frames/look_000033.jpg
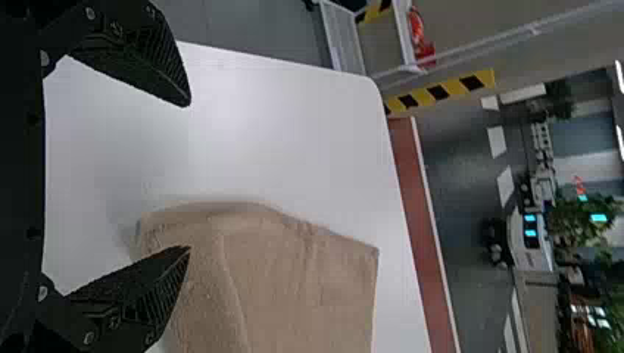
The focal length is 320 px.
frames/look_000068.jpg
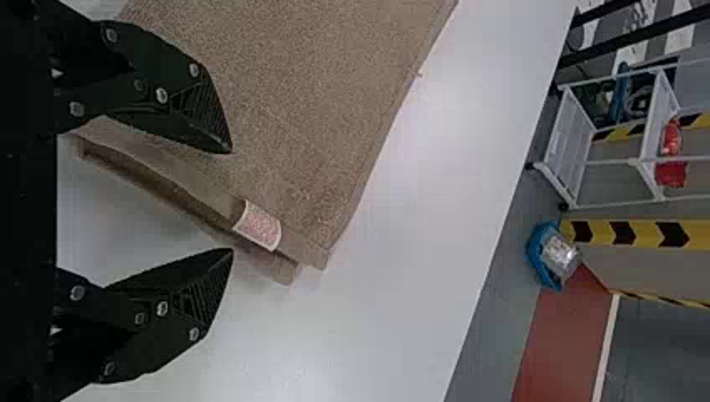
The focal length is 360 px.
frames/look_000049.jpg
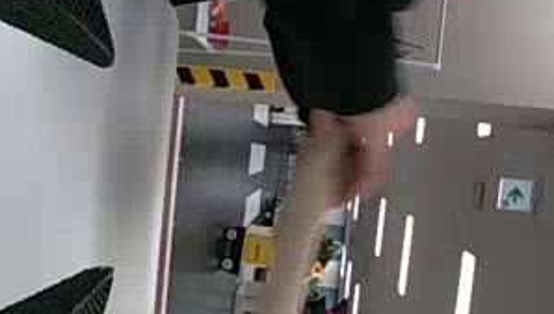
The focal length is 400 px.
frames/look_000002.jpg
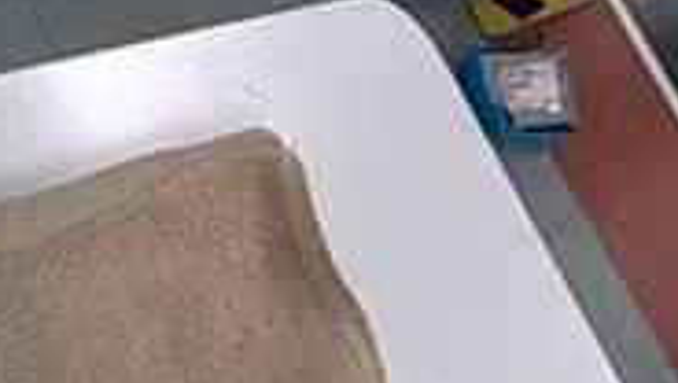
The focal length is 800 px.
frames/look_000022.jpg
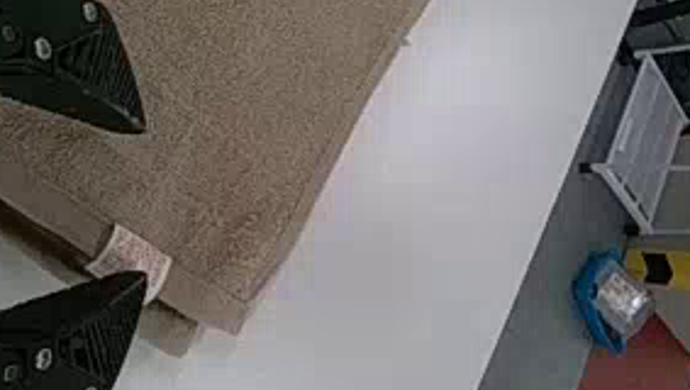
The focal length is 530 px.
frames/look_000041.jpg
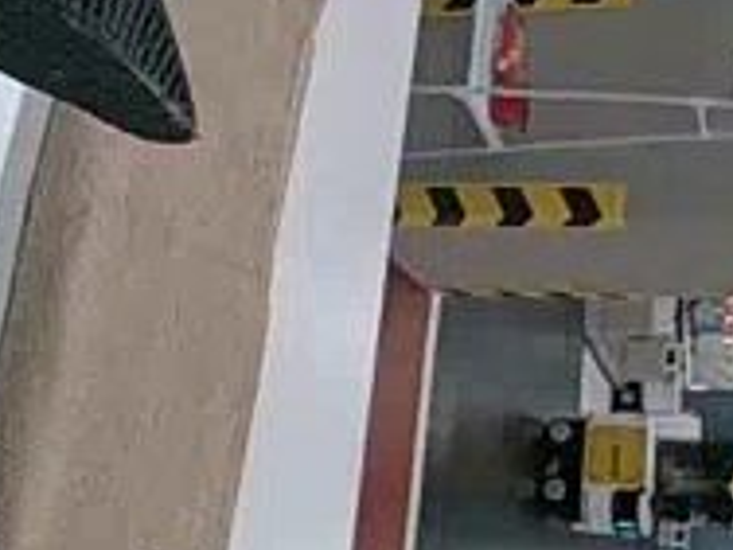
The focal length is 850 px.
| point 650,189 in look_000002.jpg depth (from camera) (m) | 2.331 |
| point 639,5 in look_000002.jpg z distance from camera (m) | 2.871 |
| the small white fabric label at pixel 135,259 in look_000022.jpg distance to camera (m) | 0.197 |
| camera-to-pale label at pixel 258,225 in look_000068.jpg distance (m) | 0.198 |
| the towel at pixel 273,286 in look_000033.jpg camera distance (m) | 0.295 |
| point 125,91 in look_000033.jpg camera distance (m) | 0.220 |
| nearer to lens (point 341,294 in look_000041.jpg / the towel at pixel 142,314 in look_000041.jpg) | towel at pixel 142,314 in look_000041.jpg |
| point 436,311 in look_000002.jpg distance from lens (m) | 0.327 |
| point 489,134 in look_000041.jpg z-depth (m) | 2.179 |
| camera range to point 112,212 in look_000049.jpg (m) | 0.485 |
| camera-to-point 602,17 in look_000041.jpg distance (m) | 2.366 |
